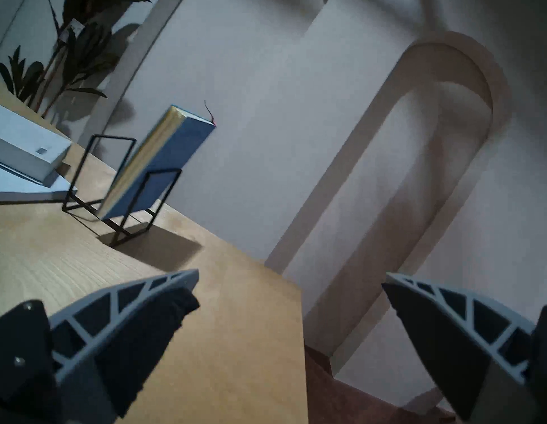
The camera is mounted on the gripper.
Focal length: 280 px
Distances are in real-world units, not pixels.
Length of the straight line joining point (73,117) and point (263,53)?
The distance separating point (73,117) and point (263,53) is roughly 117 centimetres.
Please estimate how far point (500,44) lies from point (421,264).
The direct distance between point (500,44) and point (421,264) works out to 140 centimetres.
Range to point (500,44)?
The range from the camera to point (500,44) is 127 centimetres.
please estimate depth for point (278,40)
Measured from the camera, point (278,40) is 151 centimetres away.
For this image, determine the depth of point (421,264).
Point (421,264) has a depth from the camera of 154 centimetres.
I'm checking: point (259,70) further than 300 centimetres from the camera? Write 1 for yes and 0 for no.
0
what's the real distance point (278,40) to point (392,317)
A straight line from point (278,40) to point (392,317) would be 179 centimetres long.
